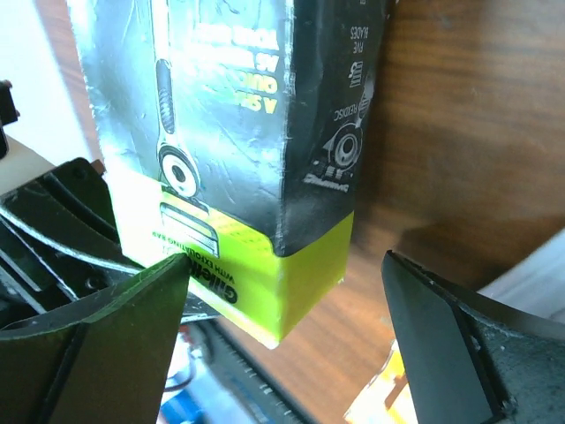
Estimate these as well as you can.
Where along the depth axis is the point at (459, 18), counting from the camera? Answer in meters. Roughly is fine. About 0.10 m.
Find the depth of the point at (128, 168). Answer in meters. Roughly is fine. I'd estimate 0.14 m.
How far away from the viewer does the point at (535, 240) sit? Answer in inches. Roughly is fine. 4 in or so.
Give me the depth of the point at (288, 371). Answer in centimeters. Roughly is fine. That's 32 cm.
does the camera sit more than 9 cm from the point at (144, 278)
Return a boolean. true
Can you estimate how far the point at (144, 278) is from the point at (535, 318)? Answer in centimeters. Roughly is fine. ~11 cm
